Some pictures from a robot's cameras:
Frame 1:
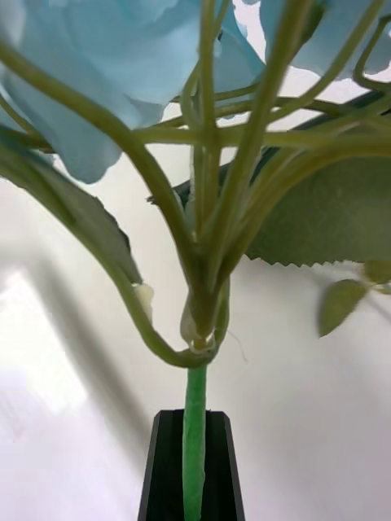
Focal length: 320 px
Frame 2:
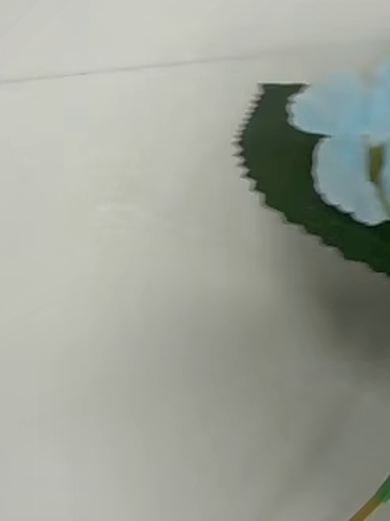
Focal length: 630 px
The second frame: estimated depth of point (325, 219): 164 millimetres
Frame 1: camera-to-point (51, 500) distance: 244 millimetres
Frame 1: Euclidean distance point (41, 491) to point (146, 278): 184 millimetres
